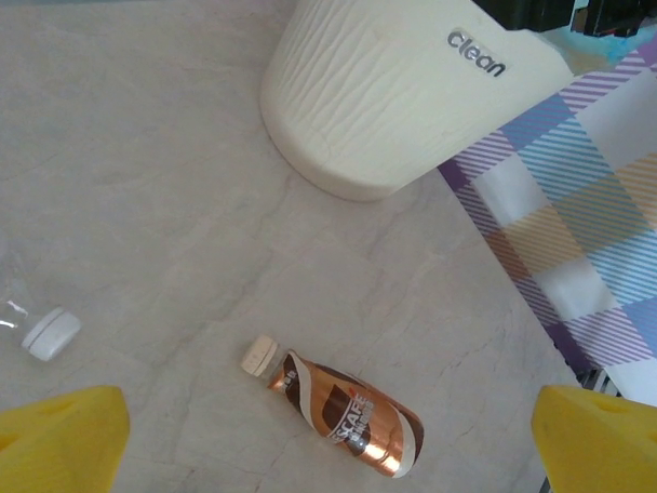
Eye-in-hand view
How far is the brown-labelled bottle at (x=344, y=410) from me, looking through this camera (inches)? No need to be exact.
About 13 in from the camera.
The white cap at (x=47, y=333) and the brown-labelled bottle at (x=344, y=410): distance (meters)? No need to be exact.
They're about 0.22 m apart.
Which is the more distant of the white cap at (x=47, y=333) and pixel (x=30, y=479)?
That would be the white cap at (x=47, y=333).
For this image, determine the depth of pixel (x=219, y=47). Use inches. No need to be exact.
Approximately 19 in.
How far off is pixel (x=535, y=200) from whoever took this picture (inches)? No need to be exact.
It's roughly 24 in from the lens.
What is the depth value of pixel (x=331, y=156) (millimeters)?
438 mm, roughly.
